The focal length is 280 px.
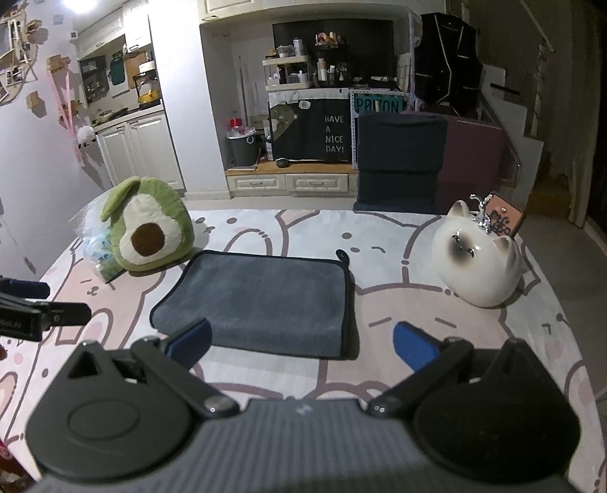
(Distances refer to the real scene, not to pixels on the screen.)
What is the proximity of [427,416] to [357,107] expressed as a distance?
201.4cm

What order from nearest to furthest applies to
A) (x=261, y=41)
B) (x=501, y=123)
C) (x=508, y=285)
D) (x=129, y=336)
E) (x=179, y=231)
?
1. (x=508, y=285)
2. (x=129, y=336)
3. (x=179, y=231)
4. (x=501, y=123)
5. (x=261, y=41)

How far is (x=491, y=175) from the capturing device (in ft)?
5.200

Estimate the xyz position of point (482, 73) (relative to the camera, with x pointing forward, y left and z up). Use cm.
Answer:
(130.0, -120.7, 123.9)

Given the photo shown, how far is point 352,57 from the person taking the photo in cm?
176.4

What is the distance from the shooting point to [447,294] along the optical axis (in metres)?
0.410

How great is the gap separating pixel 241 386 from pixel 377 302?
0.231 metres

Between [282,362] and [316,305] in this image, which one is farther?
[316,305]

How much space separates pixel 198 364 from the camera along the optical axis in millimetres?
351

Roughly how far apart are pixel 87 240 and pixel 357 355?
561 millimetres

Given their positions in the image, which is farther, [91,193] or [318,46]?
[318,46]

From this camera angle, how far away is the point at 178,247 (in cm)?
50.3

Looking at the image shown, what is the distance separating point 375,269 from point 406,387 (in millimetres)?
419

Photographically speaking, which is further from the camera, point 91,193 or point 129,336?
point 91,193

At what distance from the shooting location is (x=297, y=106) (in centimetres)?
184.3

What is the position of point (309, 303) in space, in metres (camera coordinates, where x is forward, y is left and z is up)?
(0.407, -0.008, -0.067)

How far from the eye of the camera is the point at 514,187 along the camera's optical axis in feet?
5.852

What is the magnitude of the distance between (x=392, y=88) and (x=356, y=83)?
27.4cm

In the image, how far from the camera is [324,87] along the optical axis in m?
1.732

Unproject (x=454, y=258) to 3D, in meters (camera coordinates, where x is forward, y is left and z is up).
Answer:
(0.389, -0.232, -0.001)

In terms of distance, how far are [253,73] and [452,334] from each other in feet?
8.012

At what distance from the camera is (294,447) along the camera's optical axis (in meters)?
0.044

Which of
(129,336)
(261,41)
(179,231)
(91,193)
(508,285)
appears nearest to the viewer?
(508,285)
